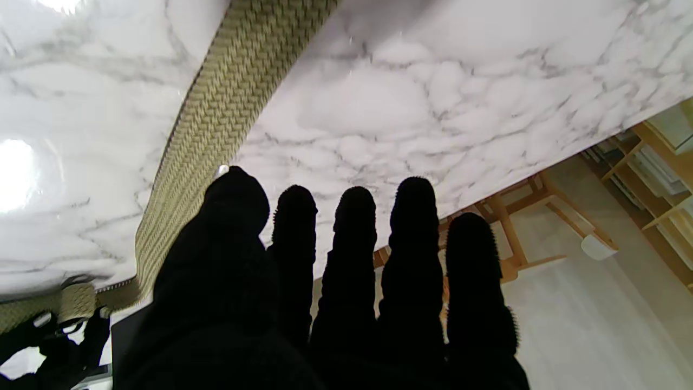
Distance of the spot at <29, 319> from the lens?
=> Around 28.5 cm.
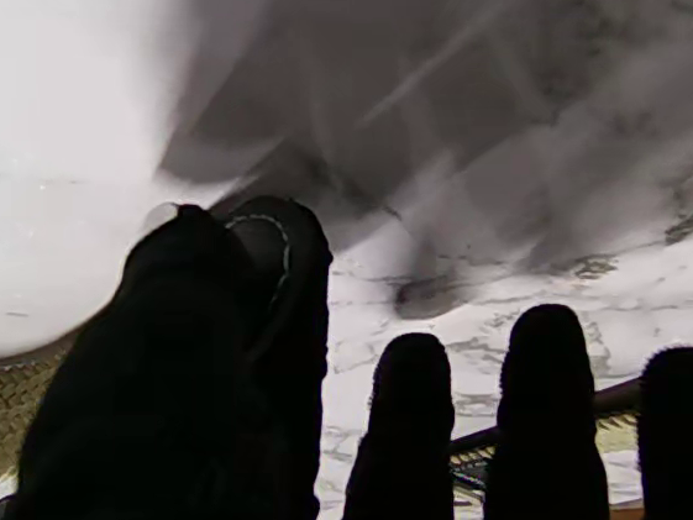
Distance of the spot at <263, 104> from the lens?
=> Around 10.9 cm.
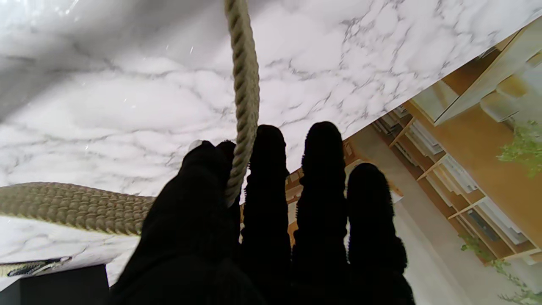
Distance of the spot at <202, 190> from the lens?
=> Around 7.1 cm.
